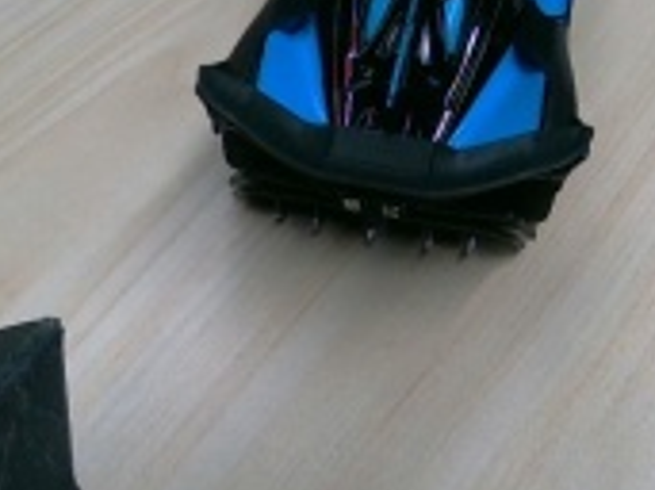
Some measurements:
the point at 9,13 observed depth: 21.3 cm
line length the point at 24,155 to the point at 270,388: 8.0 cm
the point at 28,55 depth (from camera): 20.3 cm
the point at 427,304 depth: 15.9 cm
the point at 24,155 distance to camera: 18.3 cm
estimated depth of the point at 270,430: 14.2 cm
